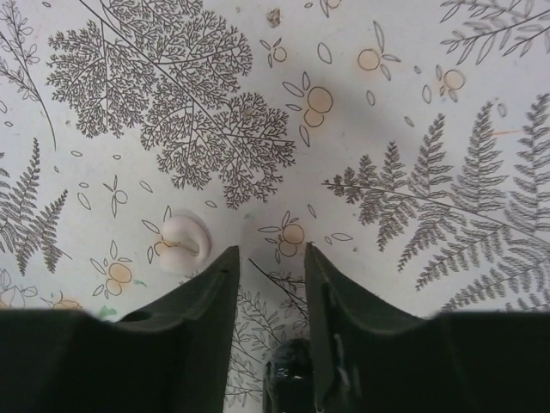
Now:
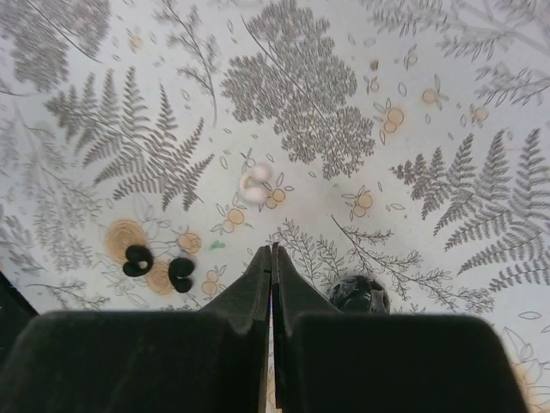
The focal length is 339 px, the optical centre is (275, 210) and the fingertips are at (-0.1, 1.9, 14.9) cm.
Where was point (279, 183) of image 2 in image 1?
[167, 221]
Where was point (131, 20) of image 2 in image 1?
out of view
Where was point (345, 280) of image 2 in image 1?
[278, 353]
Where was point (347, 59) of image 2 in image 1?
[230, 14]
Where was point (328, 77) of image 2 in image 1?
[206, 49]
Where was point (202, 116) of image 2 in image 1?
[35, 136]
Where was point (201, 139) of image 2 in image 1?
[43, 170]
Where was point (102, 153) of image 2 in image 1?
out of view
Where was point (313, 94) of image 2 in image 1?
[187, 80]
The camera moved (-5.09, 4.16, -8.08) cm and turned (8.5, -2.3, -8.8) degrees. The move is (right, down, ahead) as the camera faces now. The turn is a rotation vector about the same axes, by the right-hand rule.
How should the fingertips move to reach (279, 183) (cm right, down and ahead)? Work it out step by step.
In image 1: (167, 221)
Lens distortion: small
With the camera's turn undone = (167, 221) rotated by (-8.5, 2.3, 8.8) degrees = (176, 256)
Parallax in x = 176 - 279 = -103 px
Pixels from centre = 176 - 275 = -99 px
Depth = (focal length * move right - pixels from centre * move ahead) / parallax = (339 * (-5.09) - (-99) * (-8.08)) / (-103) = (-1725.51 - 799.92) / (-103) = -2525.43 / (-103) = 24.5 cm
Right of the camera = (x - centre x) * depth / focal length = (279 - 275) * 24.5 / 339 = 0.3 cm
Down from the camera = (y - centre y) * depth / focal length = (183 - 210) * 24.5 / 339 = -2.0 cm
From the fingertips = (right, down, depth) - fingertips = (0.3, -2.0, 24.5) - (-0.1, 1.9, 14.9) = (0.4, -3.9, 9.6) cm
Would closing now pinch that exact spot? no
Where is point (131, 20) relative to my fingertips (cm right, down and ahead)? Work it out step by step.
In image 1: out of view, so can't triangulate
Depth by eye ~ 25.9 cm
Right of the camera ~ -11.2 cm
Down from the camera ~ -14.7 cm
From the fingertips = (right, down, depth) - fingertips = (-11.2, -14.7, 25.9) - (-0.1, 1.9, 14.9) = (-11.1, -16.6, 11.0) cm
Would closing now pinch that exact spot? no
